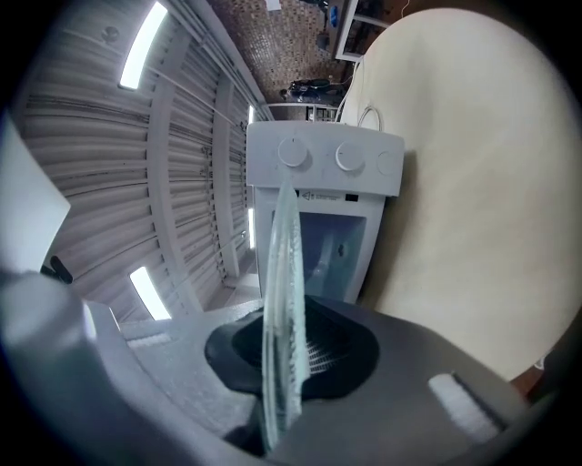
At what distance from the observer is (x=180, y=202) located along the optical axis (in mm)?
1753

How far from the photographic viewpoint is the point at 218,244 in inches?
115.24

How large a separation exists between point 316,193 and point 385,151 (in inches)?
4.67

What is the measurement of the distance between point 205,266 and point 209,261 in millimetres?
148

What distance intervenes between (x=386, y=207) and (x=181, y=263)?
2.243 metres

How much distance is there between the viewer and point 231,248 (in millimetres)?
2979

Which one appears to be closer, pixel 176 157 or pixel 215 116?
pixel 176 157

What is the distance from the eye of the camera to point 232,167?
318.0cm

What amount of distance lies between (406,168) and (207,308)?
347.7cm

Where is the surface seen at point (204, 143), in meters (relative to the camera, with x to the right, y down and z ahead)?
(-1.691, -1.605, 2.028)

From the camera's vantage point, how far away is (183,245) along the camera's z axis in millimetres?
1868

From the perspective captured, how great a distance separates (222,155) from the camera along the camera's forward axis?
2.317 m

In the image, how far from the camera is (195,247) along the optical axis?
2153mm

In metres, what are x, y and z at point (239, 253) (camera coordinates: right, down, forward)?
(-1.700, 0.739, 4.006)

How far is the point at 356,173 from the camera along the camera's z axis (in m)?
0.167

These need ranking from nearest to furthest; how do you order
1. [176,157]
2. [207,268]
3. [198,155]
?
1. [176,157]
2. [198,155]
3. [207,268]

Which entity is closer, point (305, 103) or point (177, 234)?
point (177, 234)

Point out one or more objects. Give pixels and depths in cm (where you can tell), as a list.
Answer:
- round clear glass turntable plate (281, 274)
- white box-shaped microwave (327, 164): 16.6 cm
- round beige desk (472, 182)
